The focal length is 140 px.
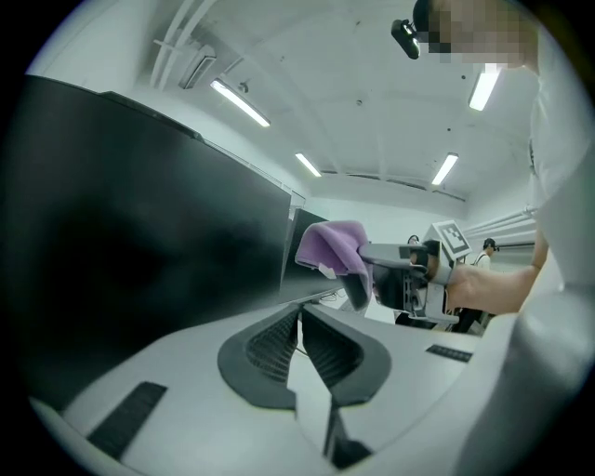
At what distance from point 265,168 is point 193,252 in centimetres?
362.4

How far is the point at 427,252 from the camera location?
165 mm

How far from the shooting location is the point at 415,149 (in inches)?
93.24

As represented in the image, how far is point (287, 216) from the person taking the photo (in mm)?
310

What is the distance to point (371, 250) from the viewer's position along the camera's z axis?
0.638ft

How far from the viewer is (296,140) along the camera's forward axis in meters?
3.566

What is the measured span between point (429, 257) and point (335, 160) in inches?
181.98

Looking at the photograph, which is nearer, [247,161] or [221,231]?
[221,231]

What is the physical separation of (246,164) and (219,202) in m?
3.247

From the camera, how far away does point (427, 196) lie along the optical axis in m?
3.400

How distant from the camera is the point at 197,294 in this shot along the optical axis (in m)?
0.146

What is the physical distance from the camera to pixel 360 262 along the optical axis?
17.8 cm

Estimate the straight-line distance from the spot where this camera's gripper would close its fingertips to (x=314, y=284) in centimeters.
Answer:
46.1

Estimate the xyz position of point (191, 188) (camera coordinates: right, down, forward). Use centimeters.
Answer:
(-12.3, -5.5, 13.3)

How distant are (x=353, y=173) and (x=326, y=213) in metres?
1.629

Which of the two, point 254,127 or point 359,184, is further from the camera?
point 359,184

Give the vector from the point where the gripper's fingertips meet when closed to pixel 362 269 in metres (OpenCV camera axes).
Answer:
(0.075, -0.009, 0.065)

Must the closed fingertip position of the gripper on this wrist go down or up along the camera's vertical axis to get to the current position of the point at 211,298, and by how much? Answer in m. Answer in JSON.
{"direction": "down", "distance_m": 0.033}

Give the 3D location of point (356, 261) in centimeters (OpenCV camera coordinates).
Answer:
(7.5, 3.4, 17.6)

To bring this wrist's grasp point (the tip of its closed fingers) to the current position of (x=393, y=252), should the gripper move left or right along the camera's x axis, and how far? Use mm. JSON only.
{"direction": "right", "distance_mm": 128}

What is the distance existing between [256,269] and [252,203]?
11.4 centimetres

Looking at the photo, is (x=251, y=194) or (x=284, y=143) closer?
(x=251, y=194)

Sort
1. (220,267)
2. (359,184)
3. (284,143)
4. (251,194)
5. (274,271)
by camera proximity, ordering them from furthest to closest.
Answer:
1. (359,184)
2. (284,143)
3. (274,271)
4. (251,194)
5. (220,267)

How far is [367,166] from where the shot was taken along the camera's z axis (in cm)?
389.6

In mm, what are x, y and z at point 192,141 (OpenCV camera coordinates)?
(-123, -109, 120)

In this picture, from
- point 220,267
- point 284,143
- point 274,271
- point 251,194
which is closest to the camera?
point 220,267

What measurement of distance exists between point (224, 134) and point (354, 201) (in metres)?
4.112
